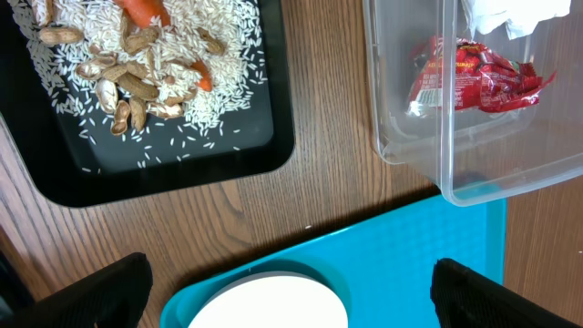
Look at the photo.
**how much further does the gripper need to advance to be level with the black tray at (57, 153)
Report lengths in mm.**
136 mm

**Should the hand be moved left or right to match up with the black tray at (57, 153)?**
left

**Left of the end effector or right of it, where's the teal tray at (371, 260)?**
right

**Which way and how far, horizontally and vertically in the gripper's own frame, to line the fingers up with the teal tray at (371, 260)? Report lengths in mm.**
right 92 mm, then down 181 mm

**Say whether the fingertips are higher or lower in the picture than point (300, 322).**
higher

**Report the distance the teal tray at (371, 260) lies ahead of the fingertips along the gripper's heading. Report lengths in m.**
0.192 m

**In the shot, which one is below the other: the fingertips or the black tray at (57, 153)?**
the fingertips

